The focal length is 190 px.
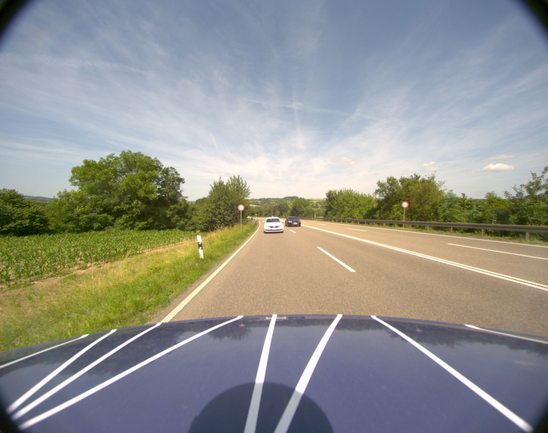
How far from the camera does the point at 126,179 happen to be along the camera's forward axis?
23994 millimetres

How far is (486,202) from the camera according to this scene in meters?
15.9

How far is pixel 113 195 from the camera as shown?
24.4 m

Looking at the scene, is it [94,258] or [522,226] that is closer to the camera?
[94,258]

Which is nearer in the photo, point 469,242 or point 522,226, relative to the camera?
point 469,242

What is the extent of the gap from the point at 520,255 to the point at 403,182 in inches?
764

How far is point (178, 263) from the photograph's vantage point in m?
6.86

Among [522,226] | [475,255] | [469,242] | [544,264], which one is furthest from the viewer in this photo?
[522,226]

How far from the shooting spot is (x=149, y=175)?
87.4 feet

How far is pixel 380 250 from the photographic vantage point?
867 centimetres

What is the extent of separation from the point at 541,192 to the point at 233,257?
704 inches

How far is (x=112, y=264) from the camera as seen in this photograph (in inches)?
402

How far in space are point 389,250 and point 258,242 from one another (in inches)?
282

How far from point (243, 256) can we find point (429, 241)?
1081cm

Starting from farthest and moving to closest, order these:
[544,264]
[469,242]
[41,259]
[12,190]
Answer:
[12,190]
[469,242]
[41,259]
[544,264]

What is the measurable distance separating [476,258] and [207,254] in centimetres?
1040

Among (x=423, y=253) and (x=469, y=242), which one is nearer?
(x=423, y=253)

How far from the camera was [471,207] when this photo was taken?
53.5 feet

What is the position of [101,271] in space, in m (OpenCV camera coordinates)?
(-8.18, 2.47, 9.09)

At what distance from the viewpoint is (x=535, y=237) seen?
1076cm

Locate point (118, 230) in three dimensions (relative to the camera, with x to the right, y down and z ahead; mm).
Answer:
(-19204, 1456, 23597)

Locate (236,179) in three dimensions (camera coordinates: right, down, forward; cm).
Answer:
(-739, -737, 3654)

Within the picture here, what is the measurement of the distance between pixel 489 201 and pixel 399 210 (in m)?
8.57
